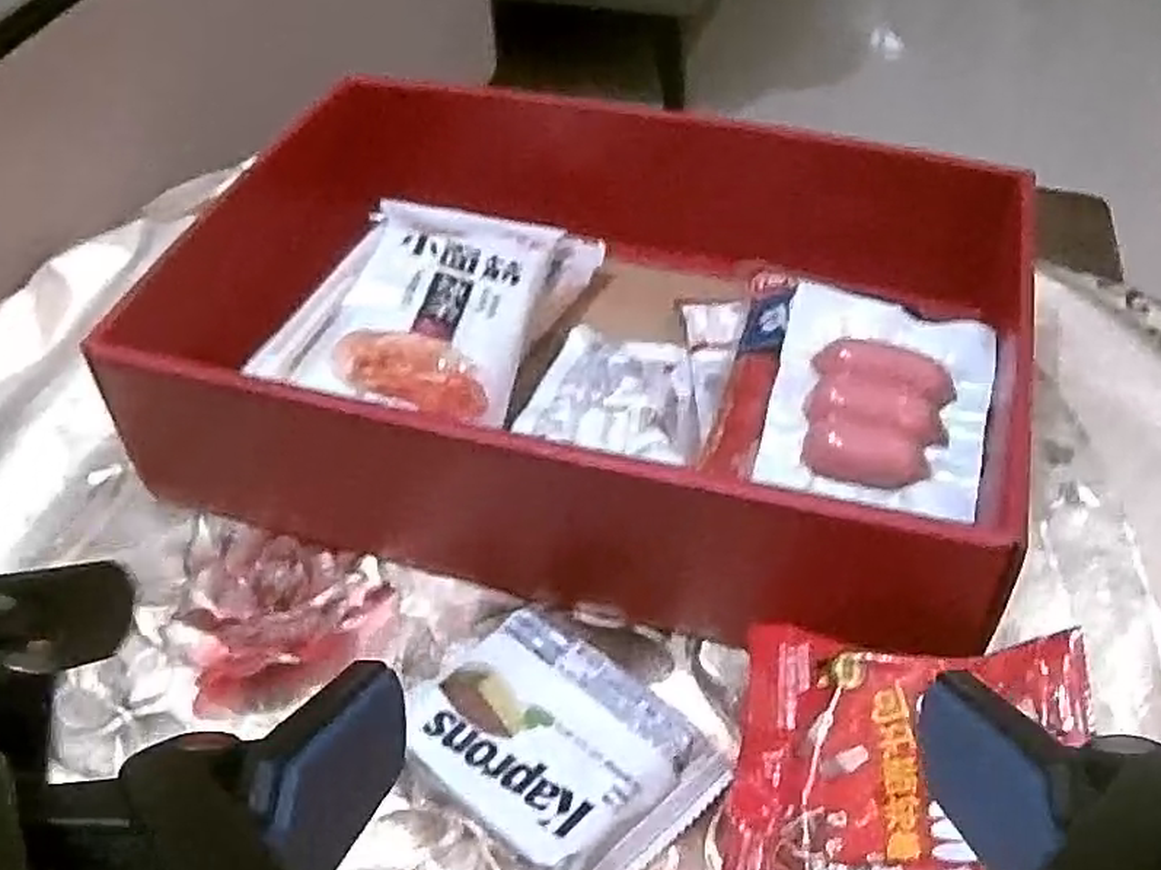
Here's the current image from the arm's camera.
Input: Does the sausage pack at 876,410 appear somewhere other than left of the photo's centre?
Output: yes
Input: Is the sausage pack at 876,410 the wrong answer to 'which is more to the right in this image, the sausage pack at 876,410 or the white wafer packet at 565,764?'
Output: no
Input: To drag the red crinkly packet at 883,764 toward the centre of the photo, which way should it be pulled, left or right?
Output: left
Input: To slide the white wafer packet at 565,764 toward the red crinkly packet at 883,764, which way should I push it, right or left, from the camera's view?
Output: right
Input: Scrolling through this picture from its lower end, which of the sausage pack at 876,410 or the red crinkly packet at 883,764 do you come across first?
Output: the red crinkly packet
